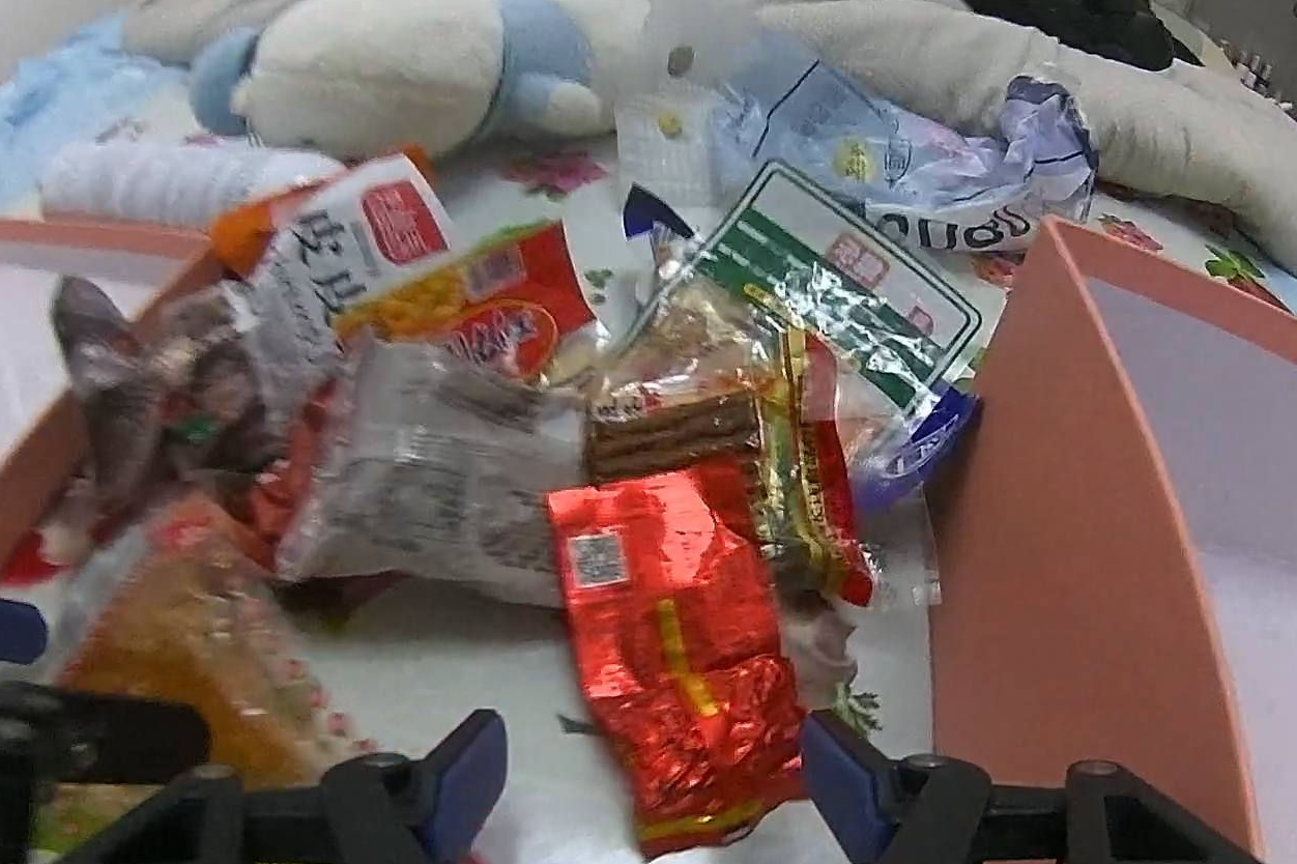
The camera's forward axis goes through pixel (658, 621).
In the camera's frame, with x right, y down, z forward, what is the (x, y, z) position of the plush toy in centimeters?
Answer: (-11.7, -21.8, 28.2)
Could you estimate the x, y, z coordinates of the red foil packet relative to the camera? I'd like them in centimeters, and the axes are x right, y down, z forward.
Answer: (0.6, 2.2, 20.2)
